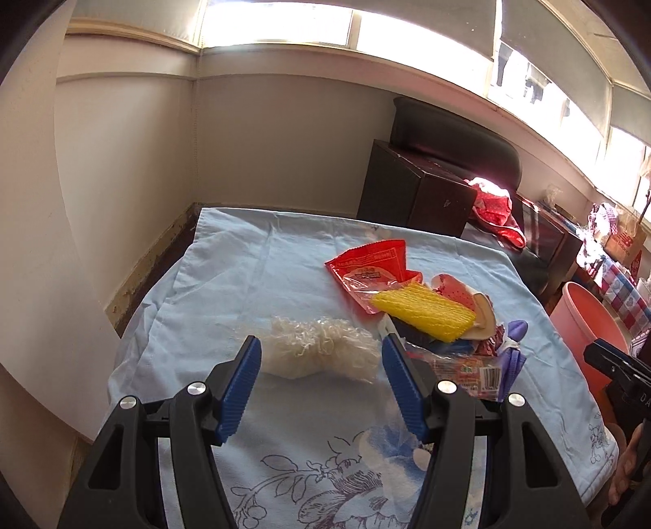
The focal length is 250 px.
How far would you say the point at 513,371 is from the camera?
16.7cm

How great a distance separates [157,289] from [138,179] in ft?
2.81

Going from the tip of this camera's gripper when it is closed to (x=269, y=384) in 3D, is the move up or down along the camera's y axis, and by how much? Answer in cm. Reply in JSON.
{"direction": "down", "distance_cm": 4.3}

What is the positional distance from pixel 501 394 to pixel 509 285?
23.6 cm

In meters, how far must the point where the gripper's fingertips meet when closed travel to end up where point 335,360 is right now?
0.04

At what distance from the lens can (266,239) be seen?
12.38 inches

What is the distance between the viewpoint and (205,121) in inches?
39.65

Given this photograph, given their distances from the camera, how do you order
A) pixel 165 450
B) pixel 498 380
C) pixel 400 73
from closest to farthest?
pixel 165 450 < pixel 498 380 < pixel 400 73

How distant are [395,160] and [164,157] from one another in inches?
38.48

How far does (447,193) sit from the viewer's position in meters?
0.59

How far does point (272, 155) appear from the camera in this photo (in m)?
1.17

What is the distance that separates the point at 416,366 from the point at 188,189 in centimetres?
142.9

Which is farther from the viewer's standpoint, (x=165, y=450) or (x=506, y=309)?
(x=506, y=309)

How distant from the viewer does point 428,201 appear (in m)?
0.61

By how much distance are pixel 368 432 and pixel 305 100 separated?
50.30 inches

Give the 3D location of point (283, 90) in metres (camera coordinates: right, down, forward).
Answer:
(-0.191, -0.888, 0.948)

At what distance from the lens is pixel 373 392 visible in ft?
0.57

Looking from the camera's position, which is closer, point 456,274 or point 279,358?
point 279,358

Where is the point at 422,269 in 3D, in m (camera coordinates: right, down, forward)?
(0.133, -0.010, 0.322)

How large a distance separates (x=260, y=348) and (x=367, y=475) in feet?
0.35

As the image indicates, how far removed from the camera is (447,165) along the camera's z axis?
1.00 m

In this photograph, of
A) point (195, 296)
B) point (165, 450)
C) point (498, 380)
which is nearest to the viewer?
point (165, 450)

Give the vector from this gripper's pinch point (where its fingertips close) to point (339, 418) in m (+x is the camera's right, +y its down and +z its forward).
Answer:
(0.011, 0.063, 0.023)

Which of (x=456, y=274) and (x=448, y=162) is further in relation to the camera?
(x=448, y=162)

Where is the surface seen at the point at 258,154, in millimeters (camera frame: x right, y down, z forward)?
(-337, -631, 1164)

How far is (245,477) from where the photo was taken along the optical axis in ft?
0.35

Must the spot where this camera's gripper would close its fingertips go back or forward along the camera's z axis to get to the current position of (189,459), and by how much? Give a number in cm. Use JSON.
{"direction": "back", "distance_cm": 8.7}
